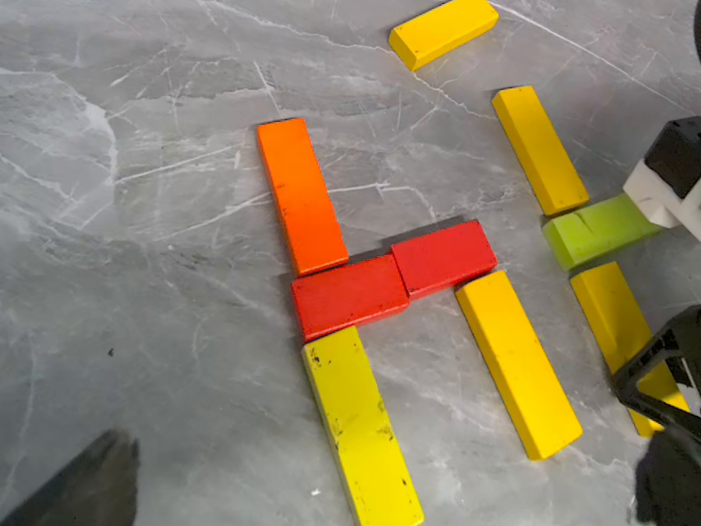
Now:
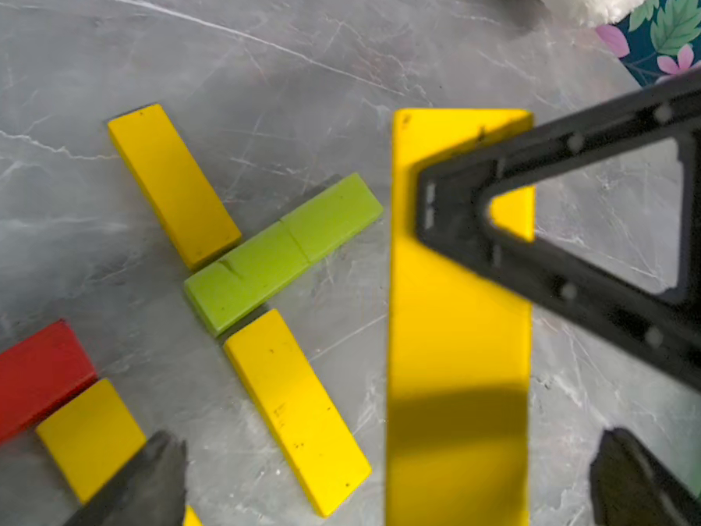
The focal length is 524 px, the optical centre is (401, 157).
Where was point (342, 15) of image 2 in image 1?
[655, 45]
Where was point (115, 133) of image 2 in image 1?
[504, 100]
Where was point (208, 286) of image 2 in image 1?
[567, 229]
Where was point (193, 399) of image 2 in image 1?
[549, 310]
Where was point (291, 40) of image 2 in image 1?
[615, 59]
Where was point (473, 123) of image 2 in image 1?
moved
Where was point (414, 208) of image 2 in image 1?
moved
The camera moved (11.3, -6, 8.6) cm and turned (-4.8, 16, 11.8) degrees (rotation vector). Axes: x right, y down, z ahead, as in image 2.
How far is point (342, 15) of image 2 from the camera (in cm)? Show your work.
Match in image 1: (655, 45)
Lens distortion: small, but non-square pixels can throw off triangulation
Estimated depth ~ 42.0 cm
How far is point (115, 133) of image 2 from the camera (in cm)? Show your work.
Match in image 1: (504, 100)
Lens distortion: small
With the camera's turn undone = (504, 100) rotated by (4.8, -16, -11.8) degrees = (339, 51)
Shift in x = 339 - 115 = 224 px
Pixels from centre = 339 - 401 = -62 px
Depth = (focal length * move right - pixels from centre * move ahead) / shift = (524 * 11.3 - (-62) * 8.6) / 224 = (5921.2 - (-533.2)) / 224 = 6454.4 / 224 = 28.8 cm
